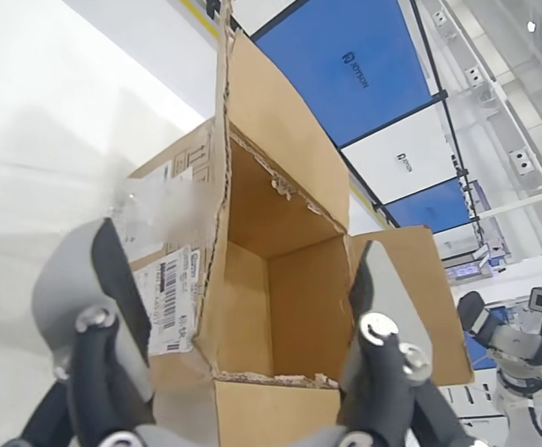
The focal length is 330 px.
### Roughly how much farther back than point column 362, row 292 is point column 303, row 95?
265.8 cm.

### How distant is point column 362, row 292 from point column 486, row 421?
324.7 cm.

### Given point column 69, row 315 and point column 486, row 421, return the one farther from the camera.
Point column 486, row 421.

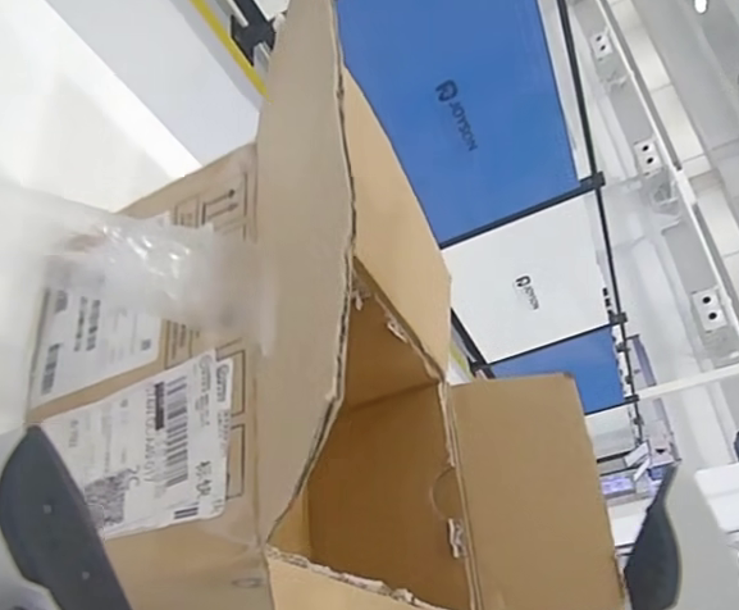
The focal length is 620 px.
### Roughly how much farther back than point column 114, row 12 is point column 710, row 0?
491.7 cm.

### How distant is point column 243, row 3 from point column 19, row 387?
239.8 cm.

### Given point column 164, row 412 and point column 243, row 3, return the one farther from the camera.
Point column 243, row 3.

